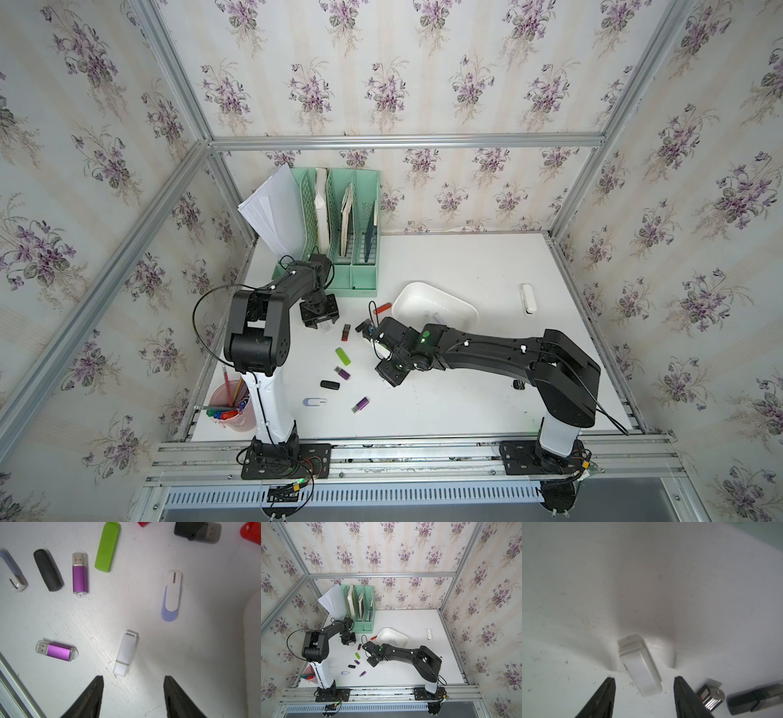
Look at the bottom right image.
Prompt: teleop here, will the white flash drive at (641, 670) fit between the pads at 1 centimeter open?
Response: Nope

